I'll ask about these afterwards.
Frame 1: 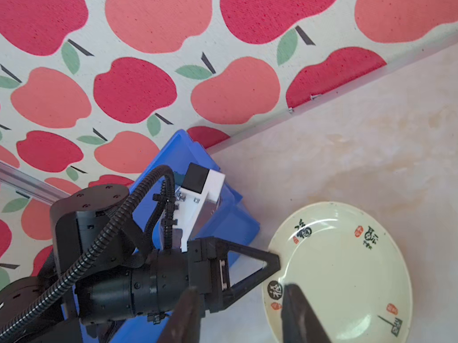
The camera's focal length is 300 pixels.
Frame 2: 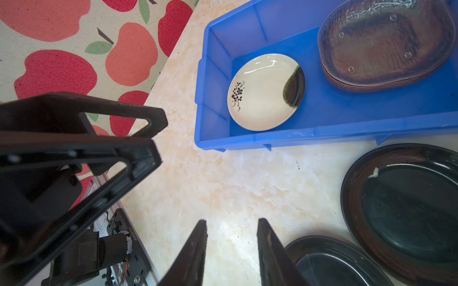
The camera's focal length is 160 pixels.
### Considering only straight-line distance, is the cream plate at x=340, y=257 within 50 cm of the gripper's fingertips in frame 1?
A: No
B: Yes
B

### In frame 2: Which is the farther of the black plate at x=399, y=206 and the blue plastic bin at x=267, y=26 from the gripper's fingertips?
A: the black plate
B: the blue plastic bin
B

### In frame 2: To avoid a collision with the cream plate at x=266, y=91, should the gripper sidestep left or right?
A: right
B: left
B

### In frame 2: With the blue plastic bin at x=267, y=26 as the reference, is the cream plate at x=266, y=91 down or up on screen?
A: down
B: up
A

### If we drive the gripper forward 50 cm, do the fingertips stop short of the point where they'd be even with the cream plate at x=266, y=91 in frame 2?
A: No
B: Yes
A

